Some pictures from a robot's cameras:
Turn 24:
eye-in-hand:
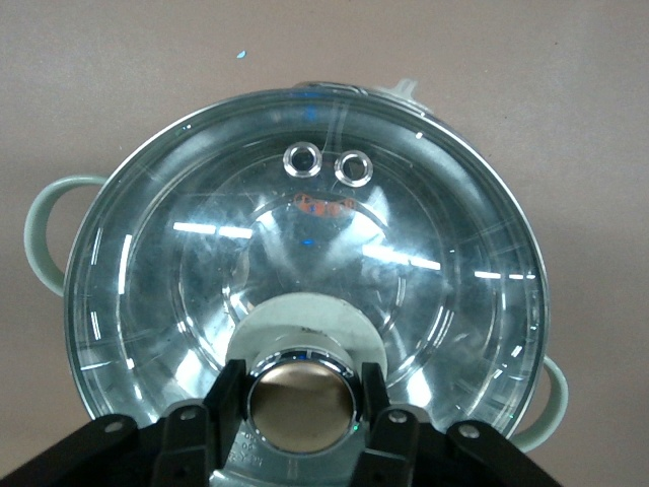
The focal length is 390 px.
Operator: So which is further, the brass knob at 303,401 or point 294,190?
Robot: point 294,190
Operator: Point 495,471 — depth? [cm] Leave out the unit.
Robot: 9.2
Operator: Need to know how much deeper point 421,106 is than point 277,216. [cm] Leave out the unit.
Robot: 11.8
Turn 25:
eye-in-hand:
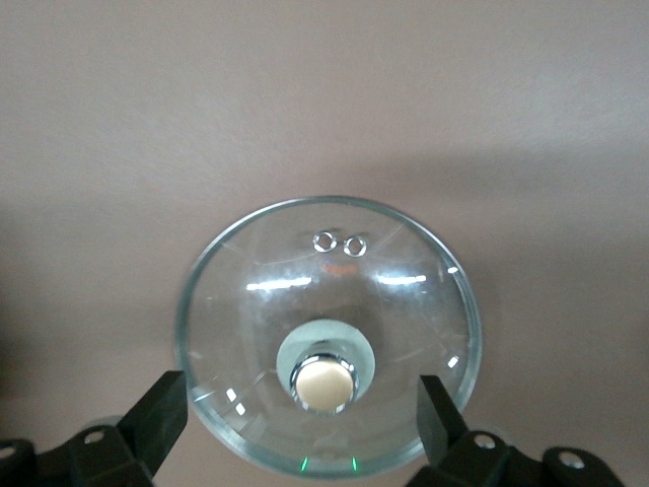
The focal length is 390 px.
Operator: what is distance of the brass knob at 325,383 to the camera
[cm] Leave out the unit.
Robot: 25.6
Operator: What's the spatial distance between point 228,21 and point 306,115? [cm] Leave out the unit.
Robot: 8.0
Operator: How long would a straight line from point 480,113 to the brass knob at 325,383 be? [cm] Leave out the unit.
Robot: 21.3
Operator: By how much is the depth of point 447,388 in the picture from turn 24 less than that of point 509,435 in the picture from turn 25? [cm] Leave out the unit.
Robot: 13.6
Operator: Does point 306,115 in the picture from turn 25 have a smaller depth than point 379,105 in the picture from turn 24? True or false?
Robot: False.
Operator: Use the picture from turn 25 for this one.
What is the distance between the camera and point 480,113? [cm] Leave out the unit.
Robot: 27.4
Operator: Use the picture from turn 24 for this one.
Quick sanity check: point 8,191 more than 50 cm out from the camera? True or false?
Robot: False.
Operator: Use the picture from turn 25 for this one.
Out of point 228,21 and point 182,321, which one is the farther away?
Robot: point 182,321
